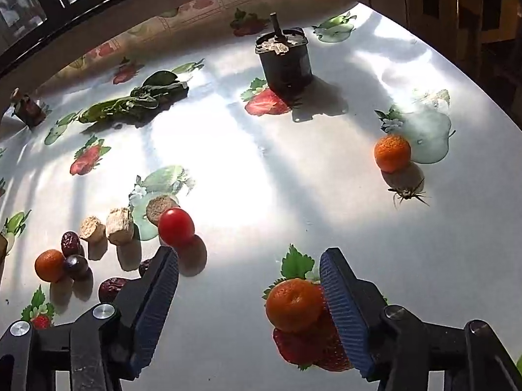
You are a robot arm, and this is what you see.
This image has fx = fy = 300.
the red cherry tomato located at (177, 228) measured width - 29 millimeters.
